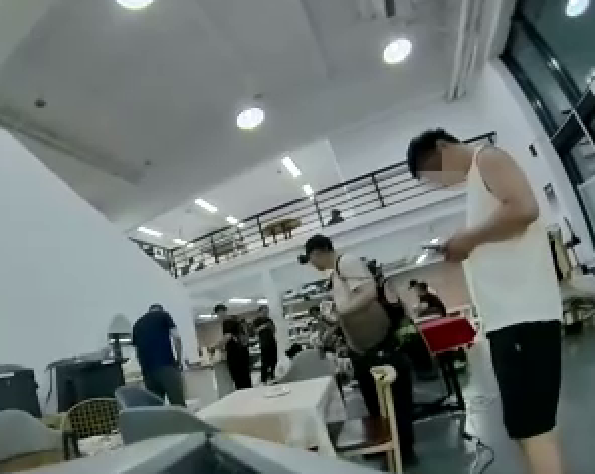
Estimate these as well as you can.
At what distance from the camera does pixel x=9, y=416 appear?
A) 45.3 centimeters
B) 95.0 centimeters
B)
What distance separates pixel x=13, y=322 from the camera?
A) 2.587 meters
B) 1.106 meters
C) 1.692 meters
C)
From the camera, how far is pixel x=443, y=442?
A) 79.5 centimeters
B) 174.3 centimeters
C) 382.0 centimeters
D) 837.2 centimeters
B)
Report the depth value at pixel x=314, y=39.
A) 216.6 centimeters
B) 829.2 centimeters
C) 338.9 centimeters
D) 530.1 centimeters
D)
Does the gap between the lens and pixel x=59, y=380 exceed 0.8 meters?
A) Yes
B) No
A)
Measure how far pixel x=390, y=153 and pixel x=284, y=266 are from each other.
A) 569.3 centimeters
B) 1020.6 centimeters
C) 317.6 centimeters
C)
